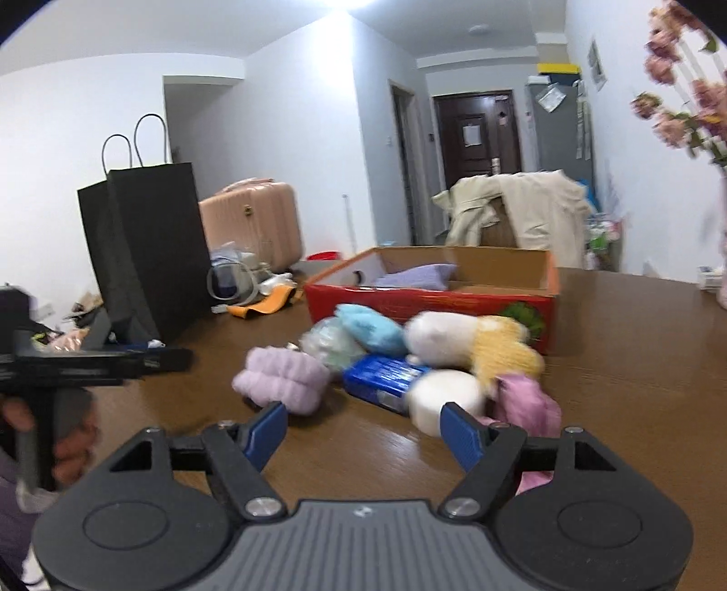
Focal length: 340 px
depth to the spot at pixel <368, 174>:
280 cm.
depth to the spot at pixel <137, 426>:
32 cm.
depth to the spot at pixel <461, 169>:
431 cm.
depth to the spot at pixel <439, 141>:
425 cm.
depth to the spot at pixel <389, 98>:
298 cm.
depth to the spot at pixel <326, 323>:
36 cm.
